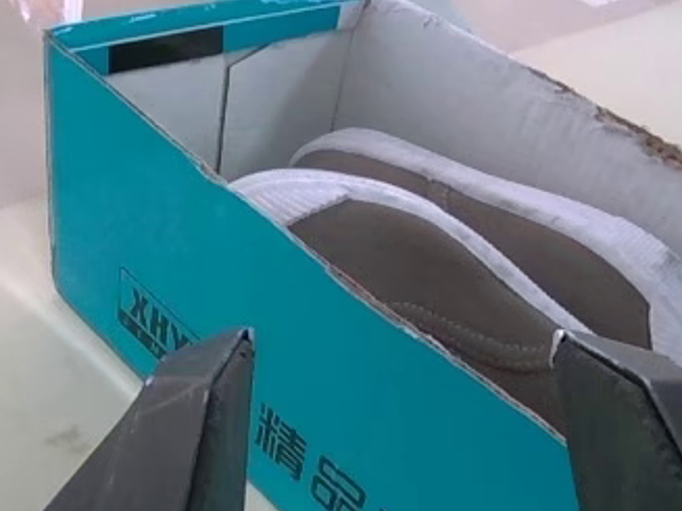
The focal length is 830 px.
Okay, the point at (512,355) versus the point at (445,491): which one's closer to the camera? the point at (445,491)
For the log: distance between the point at (461,149) and the blue wall at (359,507), in cm? 14.8 cm or so.
Estimate, in the real 3D scene, the distance from the point at (19,366) to the point at (376,3). (Unit: cm) roughly 17.8 cm
